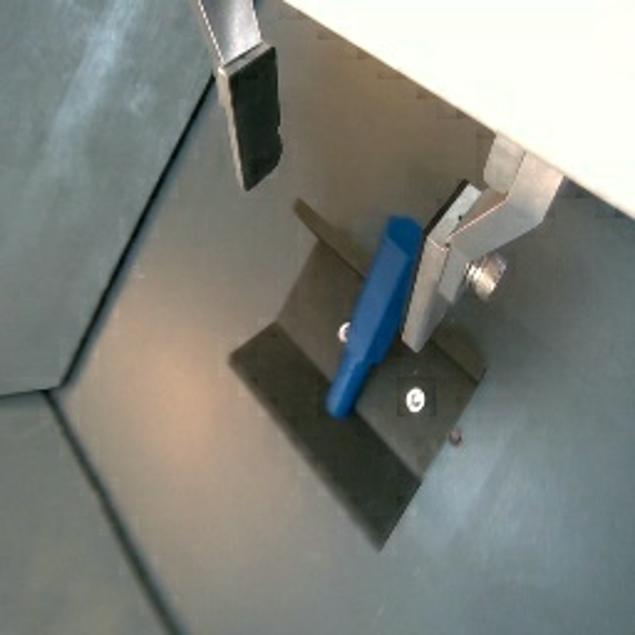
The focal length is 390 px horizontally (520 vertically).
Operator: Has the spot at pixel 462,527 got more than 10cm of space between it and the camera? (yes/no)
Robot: yes
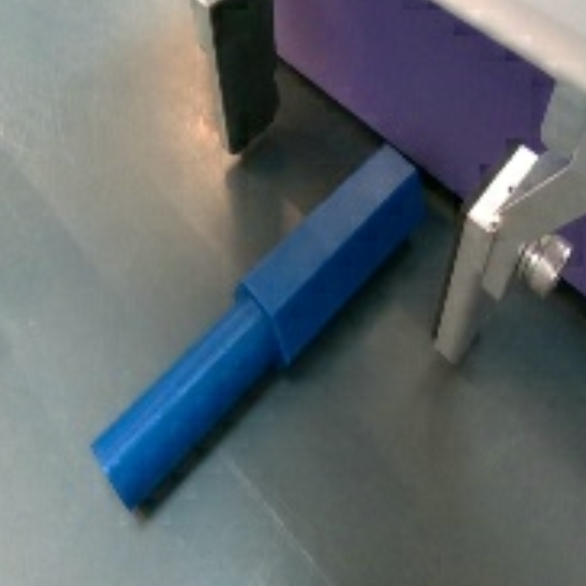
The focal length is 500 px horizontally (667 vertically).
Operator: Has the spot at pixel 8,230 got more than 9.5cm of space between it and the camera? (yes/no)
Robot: yes
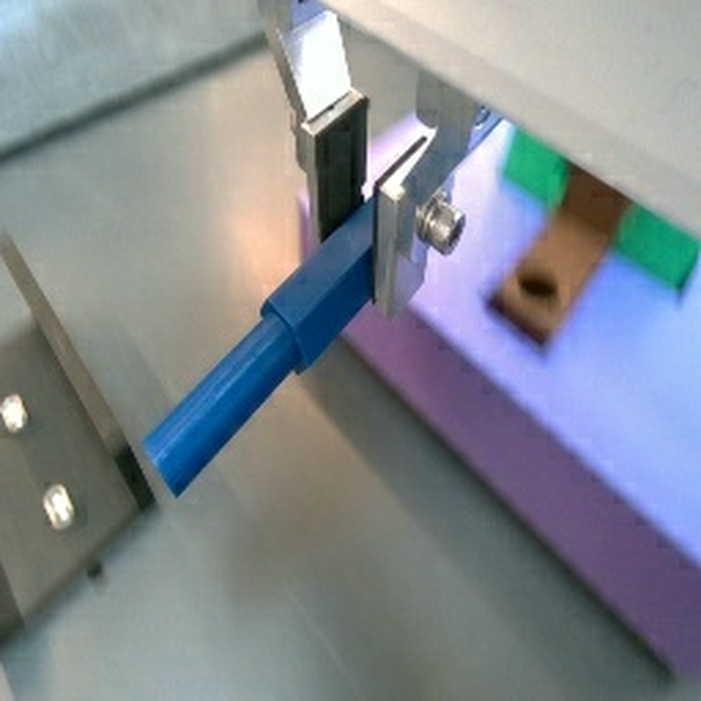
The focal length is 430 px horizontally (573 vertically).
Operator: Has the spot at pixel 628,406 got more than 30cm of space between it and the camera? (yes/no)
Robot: no
